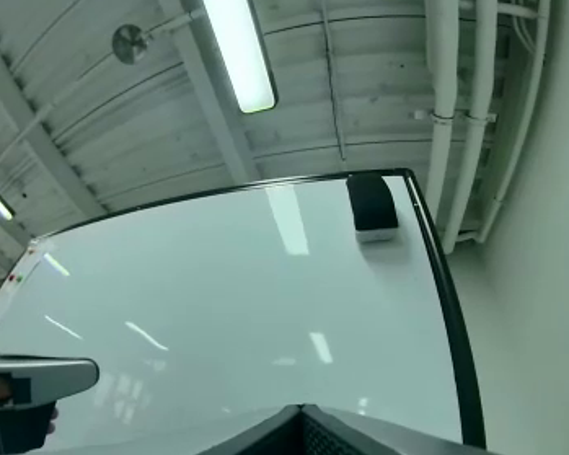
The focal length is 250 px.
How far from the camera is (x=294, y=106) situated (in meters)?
1.460

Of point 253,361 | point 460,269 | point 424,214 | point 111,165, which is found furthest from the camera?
point 111,165

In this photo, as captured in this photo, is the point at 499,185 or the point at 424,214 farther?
the point at 499,185

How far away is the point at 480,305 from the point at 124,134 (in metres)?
2.741

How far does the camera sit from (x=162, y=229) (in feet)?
1.444

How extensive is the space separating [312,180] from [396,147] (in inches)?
52.80

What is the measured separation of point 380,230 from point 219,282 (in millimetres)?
208

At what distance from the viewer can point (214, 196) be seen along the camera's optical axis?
0.476 metres

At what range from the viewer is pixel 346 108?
4.642 feet

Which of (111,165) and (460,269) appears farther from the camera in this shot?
(111,165)

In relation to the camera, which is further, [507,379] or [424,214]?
[507,379]

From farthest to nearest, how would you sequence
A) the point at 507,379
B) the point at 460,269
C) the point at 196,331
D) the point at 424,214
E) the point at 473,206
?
the point at 473,206, the point at 460,269, the point at 507,379, the point at 424,214, the point at 196,331

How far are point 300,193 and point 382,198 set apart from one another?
15.2 cm

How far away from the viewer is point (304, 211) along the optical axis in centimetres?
37.1

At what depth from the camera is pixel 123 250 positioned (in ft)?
1.401

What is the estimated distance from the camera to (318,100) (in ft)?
4.630

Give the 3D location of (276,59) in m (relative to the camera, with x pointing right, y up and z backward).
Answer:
(-0.055, 0.933, -1.294)

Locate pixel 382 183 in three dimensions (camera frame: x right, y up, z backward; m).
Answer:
(0.128, 0.062, -0.317)

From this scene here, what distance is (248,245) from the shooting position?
0.341m

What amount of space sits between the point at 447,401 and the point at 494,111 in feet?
5.804

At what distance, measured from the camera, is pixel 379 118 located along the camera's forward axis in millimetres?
1416

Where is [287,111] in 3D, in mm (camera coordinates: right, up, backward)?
(14, 707, -1490)

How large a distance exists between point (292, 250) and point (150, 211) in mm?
363
